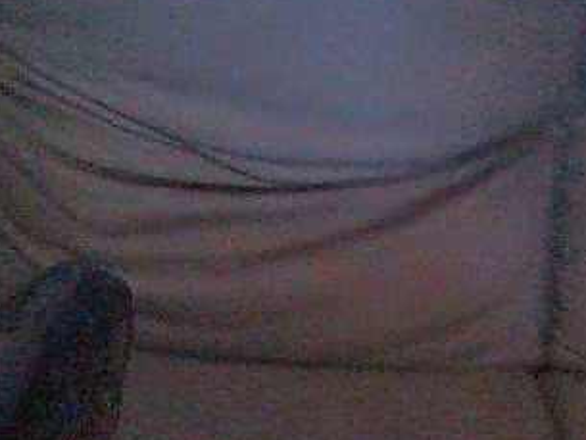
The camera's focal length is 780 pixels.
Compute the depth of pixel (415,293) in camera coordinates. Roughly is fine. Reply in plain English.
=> Maybe 61 cm.
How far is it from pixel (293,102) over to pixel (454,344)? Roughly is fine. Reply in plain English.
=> roughly 23 cm
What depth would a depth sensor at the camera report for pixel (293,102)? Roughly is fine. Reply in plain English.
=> 57 cm or so.
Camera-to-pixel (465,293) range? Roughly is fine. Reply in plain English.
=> It's about 62 cm away.
